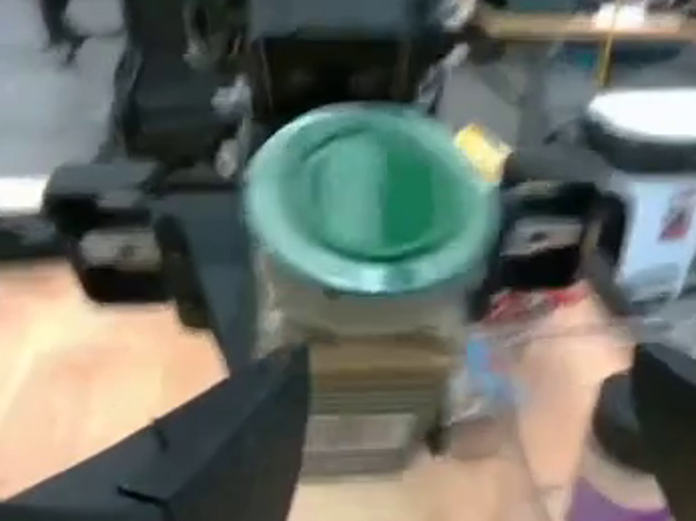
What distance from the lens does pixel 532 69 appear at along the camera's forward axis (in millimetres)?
2443

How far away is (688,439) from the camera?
8.4 cm

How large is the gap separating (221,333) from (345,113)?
7.9 cm

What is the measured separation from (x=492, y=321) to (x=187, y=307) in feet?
0.667

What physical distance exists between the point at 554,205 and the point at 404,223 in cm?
10.0

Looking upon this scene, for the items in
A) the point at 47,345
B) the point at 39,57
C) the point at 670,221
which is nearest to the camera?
the point at 47,345

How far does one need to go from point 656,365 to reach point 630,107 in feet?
6.327

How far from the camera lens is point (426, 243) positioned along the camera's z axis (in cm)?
13.6

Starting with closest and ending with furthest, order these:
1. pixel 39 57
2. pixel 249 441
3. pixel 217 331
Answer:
pixel 249 441, pixel 217 331, pixel 39 57

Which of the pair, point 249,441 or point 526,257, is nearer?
point 249,441

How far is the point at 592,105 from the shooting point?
5.992 feet

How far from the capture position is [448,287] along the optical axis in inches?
5.42

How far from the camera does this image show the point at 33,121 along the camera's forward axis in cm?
322.5

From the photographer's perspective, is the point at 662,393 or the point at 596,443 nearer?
the point at 662,393

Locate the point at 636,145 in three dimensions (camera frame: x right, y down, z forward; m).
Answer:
(0.770, -0.308, 1.663)

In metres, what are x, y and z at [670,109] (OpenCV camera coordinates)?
(0.928, -0.436, 1.781)

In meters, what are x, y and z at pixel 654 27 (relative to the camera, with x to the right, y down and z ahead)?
(1.022, -0.779, 2.066)

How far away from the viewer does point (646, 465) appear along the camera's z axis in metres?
0.261

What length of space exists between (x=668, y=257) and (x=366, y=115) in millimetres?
2043

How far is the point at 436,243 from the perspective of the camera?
0.137 metres

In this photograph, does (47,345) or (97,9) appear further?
(97,9)

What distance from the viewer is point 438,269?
135 mm
